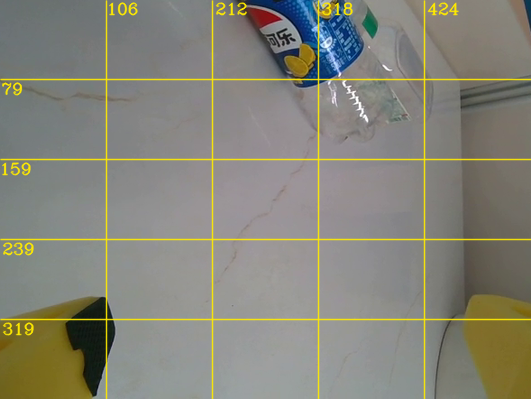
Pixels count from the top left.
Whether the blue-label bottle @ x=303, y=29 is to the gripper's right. yep
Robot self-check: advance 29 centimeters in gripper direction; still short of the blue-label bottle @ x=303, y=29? nope
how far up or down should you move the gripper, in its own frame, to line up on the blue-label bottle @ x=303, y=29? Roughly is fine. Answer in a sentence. The TCP, moving up or down in the tool frame to center on the blue-label bottle @ x=303, y=29, needs to go 6 centimeters up.
